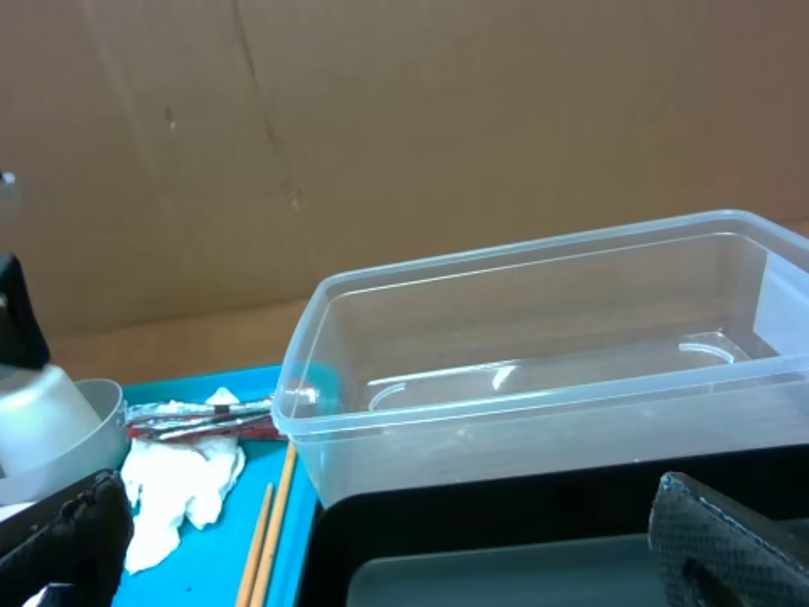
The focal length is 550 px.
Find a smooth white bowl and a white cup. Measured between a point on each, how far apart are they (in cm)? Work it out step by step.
Smooth white bowl: at (98, 452), depth ~ 38.8 cm
White cup: at (39, 415), depth ~ 37.6 cm
Gap in the image plane ~ 4.5 cm
Depth gap = 38.8 - 37.6 = 1.2 cm
Distance = sqrt(gap in the image plane**2 + depth gap**2) = sqrt(4.5**2 + 1.2**2) = 4.7 cm
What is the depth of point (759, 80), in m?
0.517
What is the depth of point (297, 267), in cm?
63.9
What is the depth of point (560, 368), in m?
0.424
